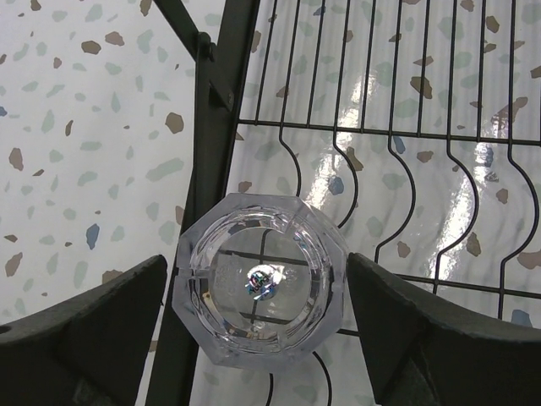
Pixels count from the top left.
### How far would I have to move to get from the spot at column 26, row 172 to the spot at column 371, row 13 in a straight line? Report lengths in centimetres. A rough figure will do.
31 cm

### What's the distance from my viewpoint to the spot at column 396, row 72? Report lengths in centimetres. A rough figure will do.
24 cm

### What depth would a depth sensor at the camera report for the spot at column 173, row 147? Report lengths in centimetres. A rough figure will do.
26 cm

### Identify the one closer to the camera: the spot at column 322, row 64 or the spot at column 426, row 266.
The spot at column 426, row 266

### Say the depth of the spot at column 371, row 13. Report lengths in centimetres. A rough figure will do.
25 cm

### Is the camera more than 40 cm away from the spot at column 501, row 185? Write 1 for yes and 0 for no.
0

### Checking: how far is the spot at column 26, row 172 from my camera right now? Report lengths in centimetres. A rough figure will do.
28 cm

